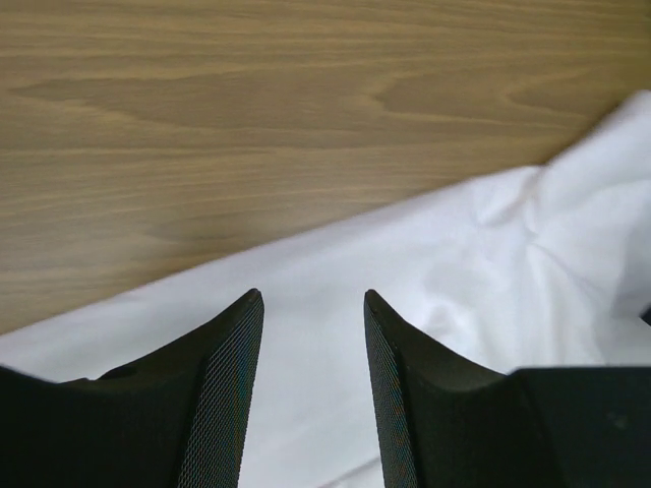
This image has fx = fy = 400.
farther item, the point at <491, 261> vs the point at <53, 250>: the point at <491, 261>
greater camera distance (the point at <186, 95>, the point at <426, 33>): the point at <426, 33>
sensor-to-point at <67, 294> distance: 18.9 centimeters
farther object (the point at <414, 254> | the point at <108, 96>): the point at <414, 254>
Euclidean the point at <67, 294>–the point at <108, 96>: 10.0 centimeters
